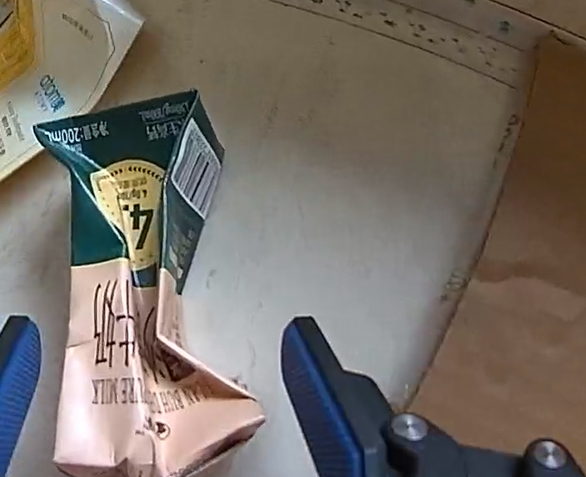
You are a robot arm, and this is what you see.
* **the spot at pixel (428, 409) → the spot at pixel (169, 83) length (inches):** 5.6
* **camera-to-spot at pixel (169, 83) distance (inches):** 7.1
* **the spot at pixel (360, 87) distance from lens (inches):** 6.9
* **the spot at pixel (423, 343) distance from the spot at pixel (360, 87) (inches):** 3.5
* **the spot at pixel (293, 420) depth value (inches):** 5.6
